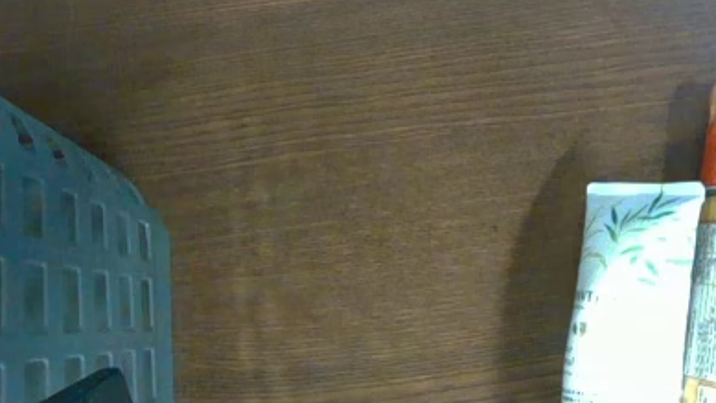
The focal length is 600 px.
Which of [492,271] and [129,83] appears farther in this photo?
[129,83]

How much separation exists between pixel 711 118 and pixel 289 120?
10.15 inches

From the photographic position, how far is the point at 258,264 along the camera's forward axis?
1.254ft

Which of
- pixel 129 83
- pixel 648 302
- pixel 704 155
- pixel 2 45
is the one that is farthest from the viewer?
pixel 2 45

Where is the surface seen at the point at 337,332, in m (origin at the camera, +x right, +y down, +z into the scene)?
(-0.011, 0.078, 0.362)

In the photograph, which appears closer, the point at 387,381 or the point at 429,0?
the point at 387,381

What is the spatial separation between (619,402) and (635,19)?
23.2 centimetres

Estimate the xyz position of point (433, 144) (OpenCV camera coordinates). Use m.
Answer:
(0.048, -0.036, 0.371)

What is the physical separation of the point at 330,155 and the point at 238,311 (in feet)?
0.37

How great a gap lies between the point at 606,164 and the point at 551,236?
0.06 meters

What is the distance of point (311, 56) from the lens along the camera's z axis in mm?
402

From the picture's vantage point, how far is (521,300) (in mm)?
340

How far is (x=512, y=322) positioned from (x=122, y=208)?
22.1cm

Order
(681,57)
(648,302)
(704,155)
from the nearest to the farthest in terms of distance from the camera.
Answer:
(648,302)
(704,155)
(681,57)

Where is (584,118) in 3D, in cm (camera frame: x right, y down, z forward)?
(13.9, -5.1, 35.2)

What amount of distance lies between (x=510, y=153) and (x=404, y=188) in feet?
0.23

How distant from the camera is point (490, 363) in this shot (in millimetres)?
337

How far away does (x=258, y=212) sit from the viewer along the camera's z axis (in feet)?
1.28

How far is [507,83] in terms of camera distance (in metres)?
0.37

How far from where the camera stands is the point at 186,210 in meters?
0.40

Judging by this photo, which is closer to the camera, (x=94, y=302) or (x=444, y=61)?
(x=94, y=302)

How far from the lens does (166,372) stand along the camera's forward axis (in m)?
0.37

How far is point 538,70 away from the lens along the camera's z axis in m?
0.36
